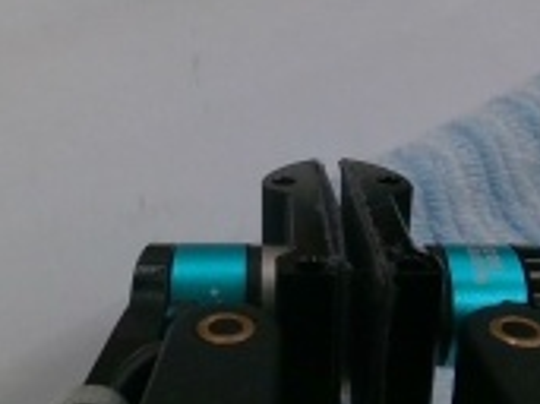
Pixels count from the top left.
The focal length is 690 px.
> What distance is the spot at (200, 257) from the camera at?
roughly 8.7 centimetres
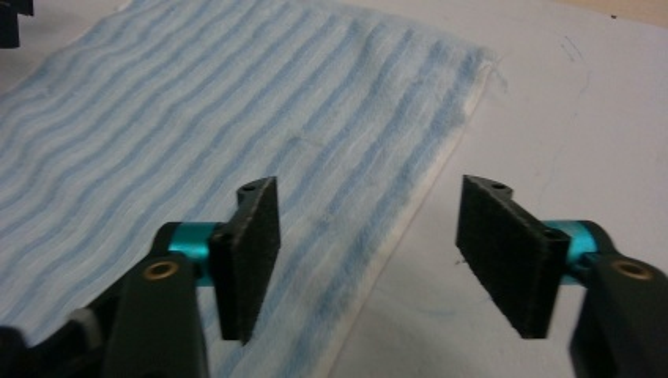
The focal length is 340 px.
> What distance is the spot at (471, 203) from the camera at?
roughly 9.3 centimetres
